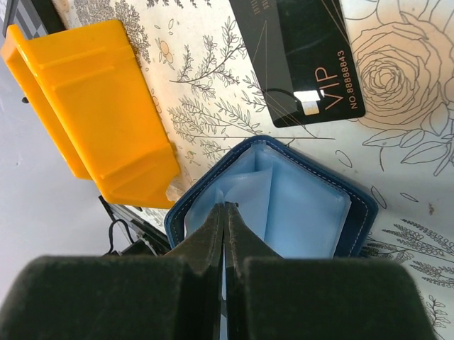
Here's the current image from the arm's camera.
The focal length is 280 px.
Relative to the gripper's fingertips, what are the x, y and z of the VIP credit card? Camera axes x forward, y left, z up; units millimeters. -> (-25, -33, 78)
